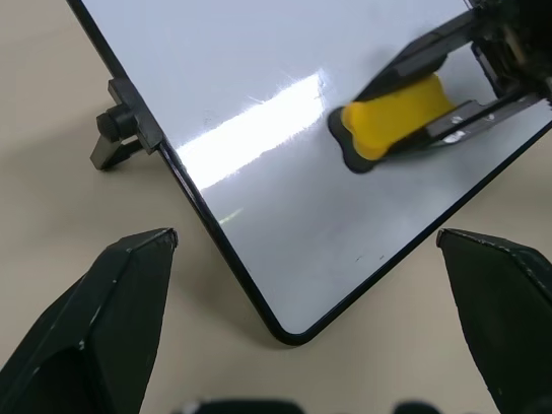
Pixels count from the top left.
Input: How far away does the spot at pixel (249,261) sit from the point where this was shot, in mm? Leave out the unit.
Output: 175
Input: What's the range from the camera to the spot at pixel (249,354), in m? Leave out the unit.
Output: 0.178
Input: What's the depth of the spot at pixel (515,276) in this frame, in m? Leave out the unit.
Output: 0.074
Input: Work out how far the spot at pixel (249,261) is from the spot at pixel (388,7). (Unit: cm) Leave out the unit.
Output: 17.4
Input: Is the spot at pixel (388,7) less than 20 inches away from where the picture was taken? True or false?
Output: true
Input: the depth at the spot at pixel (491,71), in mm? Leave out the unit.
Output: 198
